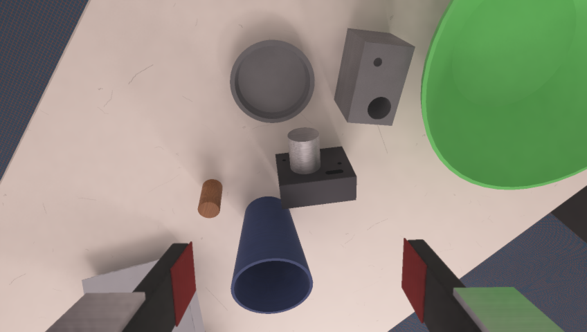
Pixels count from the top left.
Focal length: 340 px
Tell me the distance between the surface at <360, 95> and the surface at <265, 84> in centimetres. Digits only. 10
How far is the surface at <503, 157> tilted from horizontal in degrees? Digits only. 51
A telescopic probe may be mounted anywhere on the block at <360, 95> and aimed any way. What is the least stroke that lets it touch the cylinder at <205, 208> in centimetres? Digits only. 15
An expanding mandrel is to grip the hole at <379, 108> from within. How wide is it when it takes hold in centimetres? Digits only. 2
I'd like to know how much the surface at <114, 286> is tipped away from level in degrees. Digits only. 39
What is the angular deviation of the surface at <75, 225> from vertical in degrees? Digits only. 90
